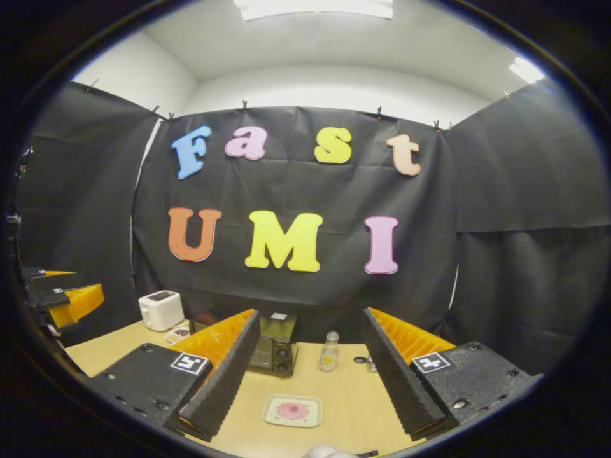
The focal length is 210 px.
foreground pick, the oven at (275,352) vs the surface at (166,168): oven at (275,352)
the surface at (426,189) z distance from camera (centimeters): 93
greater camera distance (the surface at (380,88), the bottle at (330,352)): surface at (380,88)
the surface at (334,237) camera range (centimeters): 95
